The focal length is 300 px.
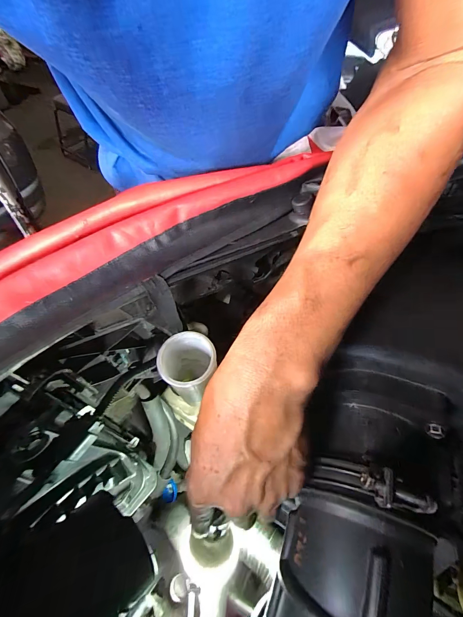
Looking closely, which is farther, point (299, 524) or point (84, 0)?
point (299, 524)

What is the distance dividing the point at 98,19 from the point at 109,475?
0.416 m

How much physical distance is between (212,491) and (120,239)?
20.7cm

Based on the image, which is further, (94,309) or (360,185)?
(94,309)

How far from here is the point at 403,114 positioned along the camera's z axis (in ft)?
0.596

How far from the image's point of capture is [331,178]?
0.684ft

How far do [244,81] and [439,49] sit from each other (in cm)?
11.7

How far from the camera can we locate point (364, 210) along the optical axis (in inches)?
7.29

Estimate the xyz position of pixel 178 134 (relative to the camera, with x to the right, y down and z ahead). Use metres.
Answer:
(-0.047, -0.152, 0.257)

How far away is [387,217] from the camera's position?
7.33 inches

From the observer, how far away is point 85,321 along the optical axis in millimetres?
226

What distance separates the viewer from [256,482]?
0.183 metres

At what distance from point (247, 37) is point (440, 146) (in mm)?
134

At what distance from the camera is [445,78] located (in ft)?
0.577

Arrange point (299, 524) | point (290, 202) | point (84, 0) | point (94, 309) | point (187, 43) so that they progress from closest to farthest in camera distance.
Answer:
point (84, 0) → point (187, 43) → point (299, 524) → point (94, 309) → point (290, 202)

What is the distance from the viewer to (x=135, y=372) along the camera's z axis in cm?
32.8

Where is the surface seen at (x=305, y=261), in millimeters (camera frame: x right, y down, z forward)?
(47, -30, 189)

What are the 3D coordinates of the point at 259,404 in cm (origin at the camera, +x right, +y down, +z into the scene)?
(1.7, 5.8, 17.7)

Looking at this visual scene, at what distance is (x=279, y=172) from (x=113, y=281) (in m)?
0.185

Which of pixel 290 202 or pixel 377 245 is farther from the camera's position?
pixel 290 202

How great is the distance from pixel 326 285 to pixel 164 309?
0.147 metres

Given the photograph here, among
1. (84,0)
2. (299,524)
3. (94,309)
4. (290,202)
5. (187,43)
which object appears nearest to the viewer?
(84,0)

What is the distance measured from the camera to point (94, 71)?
0.193m
